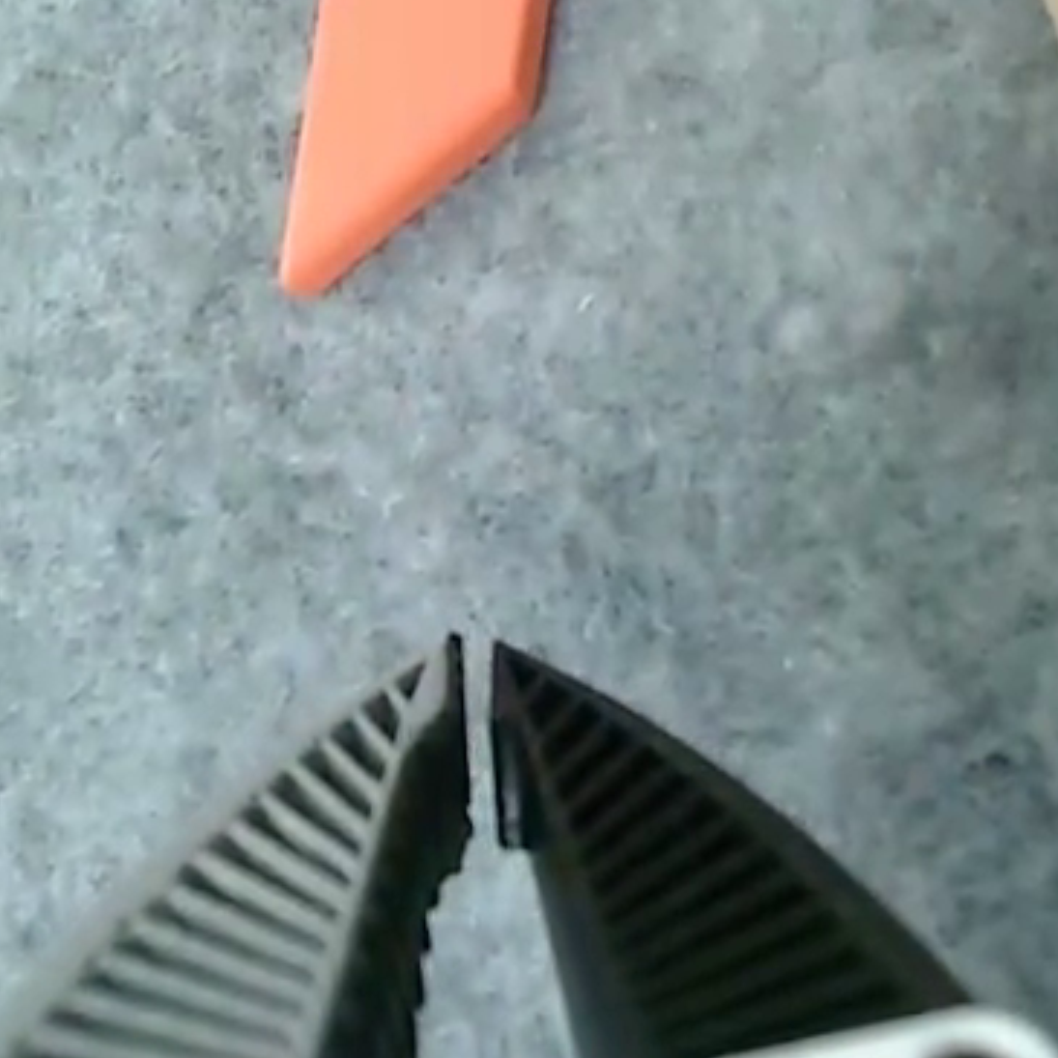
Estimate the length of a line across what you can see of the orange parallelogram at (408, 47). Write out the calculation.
Real span ≈ 2.7 cm
Edge pixels: (315, 34), (542, 67)
Span in pixels = √((542 - 315)² + (67 - 34)²) = 229 px
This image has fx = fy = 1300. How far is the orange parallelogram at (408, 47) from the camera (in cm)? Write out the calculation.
Depth = focal length · real span / span in pixels = 1300 · 2.7 / 229 = 15.3 cm
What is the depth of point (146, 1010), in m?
0.088
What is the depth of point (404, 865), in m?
0.106
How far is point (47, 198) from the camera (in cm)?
16.5
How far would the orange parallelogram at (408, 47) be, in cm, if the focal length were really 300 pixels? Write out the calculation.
Depth = focal length · real span / span in pixels = 300 · 2.7 / 229 = 3.5 cm
